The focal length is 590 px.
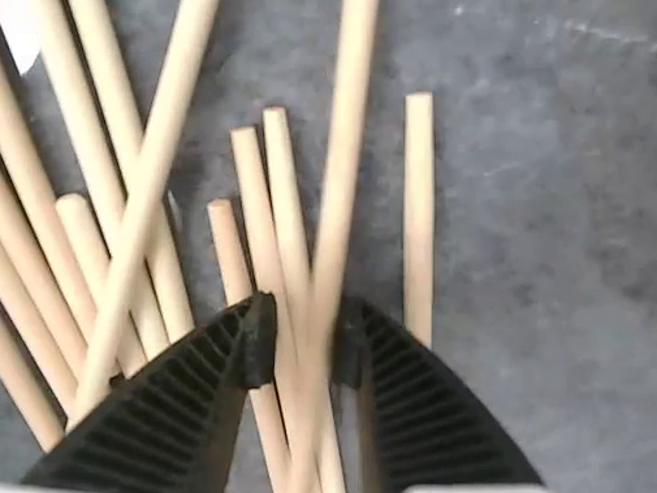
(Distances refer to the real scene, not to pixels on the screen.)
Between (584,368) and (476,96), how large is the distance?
0.068 m

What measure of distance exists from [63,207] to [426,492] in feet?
0.264

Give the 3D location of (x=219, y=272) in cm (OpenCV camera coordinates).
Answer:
(-2.3, 0.5, 12.2)

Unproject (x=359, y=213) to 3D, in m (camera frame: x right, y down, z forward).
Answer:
(0.006, -0.006, 0.117)

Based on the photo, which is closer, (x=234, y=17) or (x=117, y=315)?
(x=234, y=17)

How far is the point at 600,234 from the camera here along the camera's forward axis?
0.397ft

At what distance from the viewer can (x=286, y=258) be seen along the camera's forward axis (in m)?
0.117

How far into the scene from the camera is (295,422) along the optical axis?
5.26 inches

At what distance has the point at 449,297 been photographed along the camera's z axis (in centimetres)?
12.6

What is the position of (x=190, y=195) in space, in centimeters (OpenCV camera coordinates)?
(-2.7, -1.0, 11.4)

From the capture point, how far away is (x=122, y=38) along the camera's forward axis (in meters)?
0.100

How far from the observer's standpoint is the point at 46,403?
0.434ft

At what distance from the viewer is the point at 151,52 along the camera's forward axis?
0.332 ft

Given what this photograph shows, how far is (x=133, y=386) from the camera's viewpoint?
0.096 m

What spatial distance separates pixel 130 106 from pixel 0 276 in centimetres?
4.6

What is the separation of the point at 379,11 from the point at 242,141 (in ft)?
0.108

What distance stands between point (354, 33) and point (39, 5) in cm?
5.3

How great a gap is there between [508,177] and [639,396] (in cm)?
6.4

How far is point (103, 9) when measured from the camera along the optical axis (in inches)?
3.78
